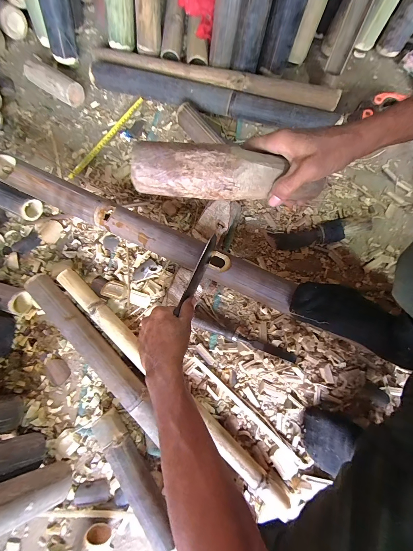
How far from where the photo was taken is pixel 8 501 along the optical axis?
396mm

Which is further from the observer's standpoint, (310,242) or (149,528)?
(310,242)

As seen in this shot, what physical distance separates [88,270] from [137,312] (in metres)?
0.16

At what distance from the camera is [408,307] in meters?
0.31

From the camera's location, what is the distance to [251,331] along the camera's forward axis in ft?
1.79

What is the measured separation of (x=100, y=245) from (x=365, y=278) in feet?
2.10

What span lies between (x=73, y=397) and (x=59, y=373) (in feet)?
0.21

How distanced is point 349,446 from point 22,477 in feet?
2.02

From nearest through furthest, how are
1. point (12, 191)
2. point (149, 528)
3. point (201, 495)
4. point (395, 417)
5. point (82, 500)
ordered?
point (201, 495)
point (395, 417)
point (149, 528)
point (82, 500)
point (12, 191)

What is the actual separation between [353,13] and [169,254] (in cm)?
68.7

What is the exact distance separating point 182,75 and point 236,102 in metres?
0.16

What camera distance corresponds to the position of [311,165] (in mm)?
281

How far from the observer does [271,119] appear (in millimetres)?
600

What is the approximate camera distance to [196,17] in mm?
622

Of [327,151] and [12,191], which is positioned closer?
[327,151]

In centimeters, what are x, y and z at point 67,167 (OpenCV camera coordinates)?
(-36.7, -28.3, 62.9)

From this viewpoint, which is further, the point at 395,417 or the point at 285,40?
the point at 285,40

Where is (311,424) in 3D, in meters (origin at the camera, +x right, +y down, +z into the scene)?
(0.216, 0.308, 0.494)

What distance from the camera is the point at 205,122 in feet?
1.89

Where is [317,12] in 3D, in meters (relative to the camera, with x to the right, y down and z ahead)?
(0.268, -0.635, 0.579)

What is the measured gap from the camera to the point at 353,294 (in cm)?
45.4

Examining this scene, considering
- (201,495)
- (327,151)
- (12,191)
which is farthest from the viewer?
(12,191)

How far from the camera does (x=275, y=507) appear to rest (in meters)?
0.45
